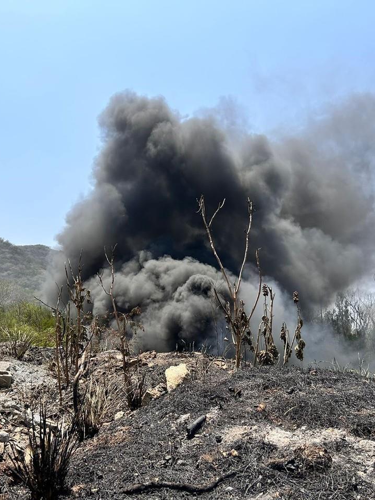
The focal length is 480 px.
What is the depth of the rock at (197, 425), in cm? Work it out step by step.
Edge pixels: (206, 415), (186, 437)
Actual span ≈ 27.7 cm
Apparent span = √((206 − 186)² + (437 − 415)²) = 30 px
Depth = focal length × actual span ÷ apparent span = 480 × 27.7 ÷ 30 = 443.2 cm
